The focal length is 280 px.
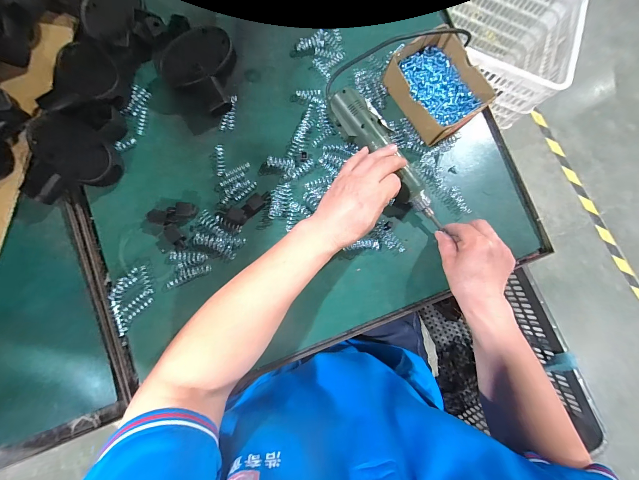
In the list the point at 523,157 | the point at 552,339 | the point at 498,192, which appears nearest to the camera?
the point at 498,192

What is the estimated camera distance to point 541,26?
3.321 ft

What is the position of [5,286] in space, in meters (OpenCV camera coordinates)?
(-0.393, 0.058, 0.346)

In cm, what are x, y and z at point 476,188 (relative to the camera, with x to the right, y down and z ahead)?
(25.2, -8.2, 44.3)

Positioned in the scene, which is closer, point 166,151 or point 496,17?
point 166,151

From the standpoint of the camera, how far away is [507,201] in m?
0.44

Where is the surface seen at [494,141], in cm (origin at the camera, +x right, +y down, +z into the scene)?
(28.3, -16.0, 44.8)

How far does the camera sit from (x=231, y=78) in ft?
1.38

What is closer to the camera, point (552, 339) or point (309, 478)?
point (309, 478)

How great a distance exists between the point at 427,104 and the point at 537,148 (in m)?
1.27

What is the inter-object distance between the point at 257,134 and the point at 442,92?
0.29m

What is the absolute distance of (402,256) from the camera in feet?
1.33

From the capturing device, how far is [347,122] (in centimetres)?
38.8

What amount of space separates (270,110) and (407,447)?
0.44 meters

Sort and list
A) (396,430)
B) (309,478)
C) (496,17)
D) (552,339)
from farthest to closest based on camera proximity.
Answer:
(496,17)
(552,339)
(396,430)
(309,478)

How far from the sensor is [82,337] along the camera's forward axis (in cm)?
34.5

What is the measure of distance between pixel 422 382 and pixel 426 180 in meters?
0.33

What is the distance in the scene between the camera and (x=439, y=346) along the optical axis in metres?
1.14

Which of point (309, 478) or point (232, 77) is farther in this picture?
point (232, 77)

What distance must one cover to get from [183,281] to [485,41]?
4.862 feet

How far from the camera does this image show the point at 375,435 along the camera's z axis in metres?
0.24

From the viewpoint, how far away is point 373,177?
32.7cm

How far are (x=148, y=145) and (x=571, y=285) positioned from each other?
1.71 m
